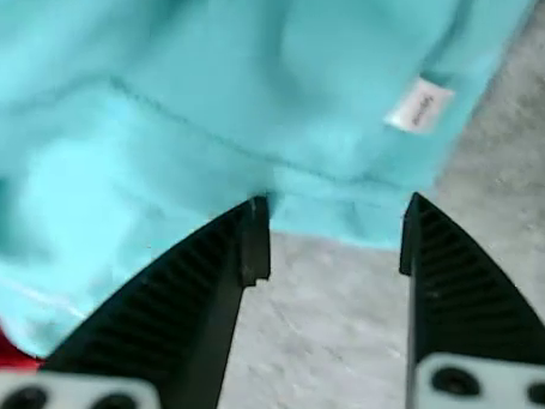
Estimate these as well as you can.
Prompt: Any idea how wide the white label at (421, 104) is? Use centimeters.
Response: 1.4

